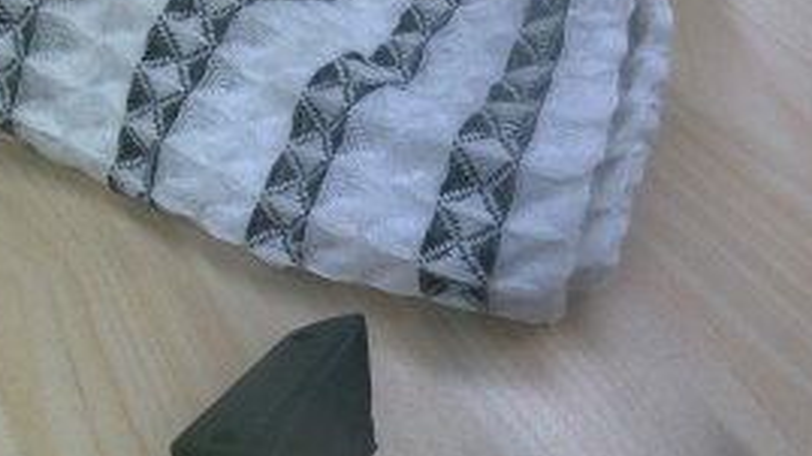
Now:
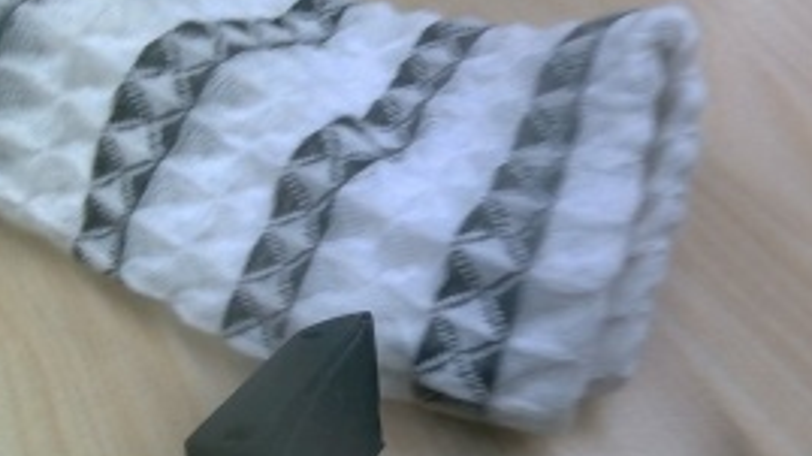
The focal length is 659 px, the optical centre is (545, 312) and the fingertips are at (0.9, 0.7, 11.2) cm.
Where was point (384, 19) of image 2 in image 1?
out of view
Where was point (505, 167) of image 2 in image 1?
[498, 85]
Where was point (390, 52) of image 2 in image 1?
[392, 6]
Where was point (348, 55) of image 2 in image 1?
[355, 11]
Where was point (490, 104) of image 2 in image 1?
[484, 39]
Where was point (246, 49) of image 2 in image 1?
out of view
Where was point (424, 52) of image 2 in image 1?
[423, 3]
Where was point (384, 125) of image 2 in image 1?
[390, 65]
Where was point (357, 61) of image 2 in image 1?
[363, 15]
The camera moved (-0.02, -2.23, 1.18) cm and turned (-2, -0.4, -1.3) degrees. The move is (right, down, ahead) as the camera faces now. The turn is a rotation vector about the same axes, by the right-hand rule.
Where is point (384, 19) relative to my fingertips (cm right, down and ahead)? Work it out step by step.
Match in image 1: out of view, so can't triangulate
Depth by eye ~ 13.7 cm
Right of the camera = (x - centre x) * depth / focal length = (384 - 545) * 13.7 / 659 = -3.3 cm
Down from the camera = (y - centre y) * depth / focal length = (19 - 312) * 13.7 / 659 = -6.1 cm
Offset = (right, down, depth) - fingertips = (-3.3, -6.1, 13.7) - (0.9, 0.7, 11.2) = (-4.2, -6.8, 2.5) cm
Between the fingers? no
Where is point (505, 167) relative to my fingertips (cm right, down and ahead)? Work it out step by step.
Match in image 1: (498, 85)
Lens distortion: small
Without the rotation = (498, 85) rotated by (2, 0.4, 1.3) degrees = (508, 58)
Disparity in y = 58 - 167 = -109 px
Pixels from centre = 58 - 312 = -254 px
Depth = (focal length * move down - pixels from centre * move ahead) / disparity = (659 * (-2.23) - (-254) * 1.18) / (-109) = (-1469.57 - (-299.72)) / (-109) = -1169.85 / (-109) = 10.7 cm
Right of the camera = (x - centre x) * depth / focal length = (505 - 545) * 10.7 / 659 = -0.6 cm
Down from the camera = (y - centre y) * depth / focal length = (167 - 312) * 10.7 / 659 = -2.4 cm
Offset = (right, down, depth) - fingertips = (-0.6, -2.4, 10.7) - (0.9, 0.7, 11.2) = (-1.5, -3.1, -0.5) cm
Between the fingers? no
